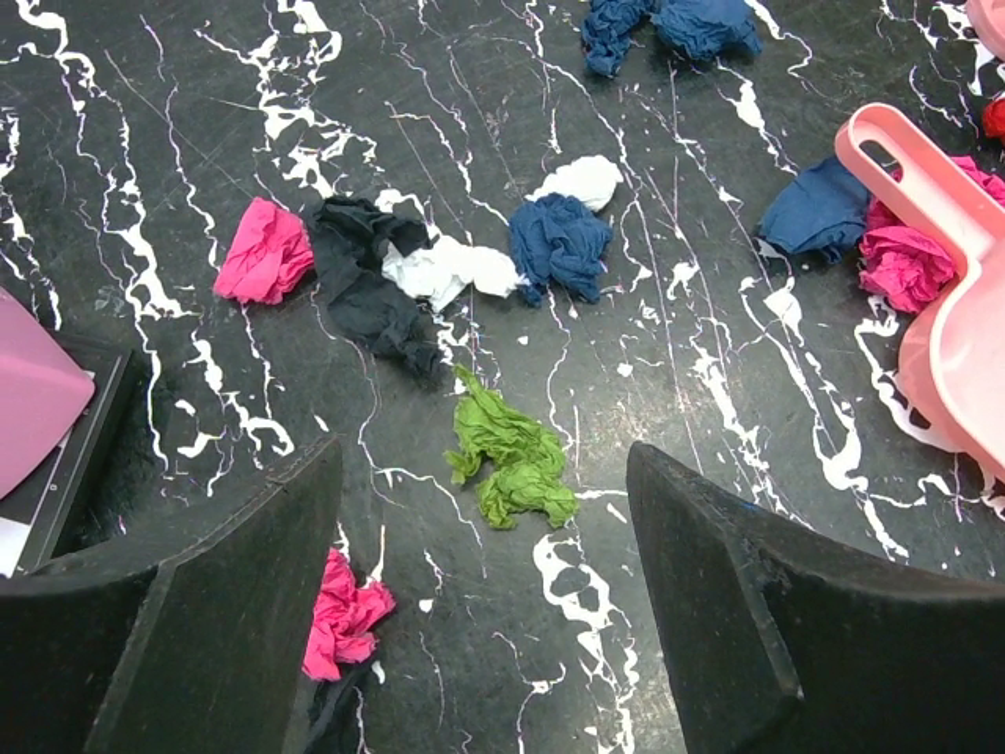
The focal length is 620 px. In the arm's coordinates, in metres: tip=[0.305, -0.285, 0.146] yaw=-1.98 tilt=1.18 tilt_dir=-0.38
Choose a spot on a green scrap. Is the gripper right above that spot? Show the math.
Green scrap: pixel (511, 456)
Where the gripper would land: (503, 506)
Gap right in the picture ≈ 0.003 m
Gap up in the picture ≈ 0.022 m
Picture right, in the arm's axes = (cos(yaw), sin(yaw)) = (cos(-1.98), sin(-1.98)) = (-0.398, -0.917)
Picture up, in the arm's axes = (-sin(yaw), cos(yaw)) = (0.917, -0.398)
Move = gap right × picture right + gap up × picture up = 0.003 × (-0.398, -0.917) + 0.022 × (0.917, -0.398) = (0.019, -0.012) m
Goal = tip + move = (0.305, -0.285) + (0.019, -0.012) = (0.324, -0.297) m
Length of the move = √(0.019² + (-0.012)²) = 0.022 m
Lined up (within 0.02 m)? 0.022 ≥ 0.02, so no
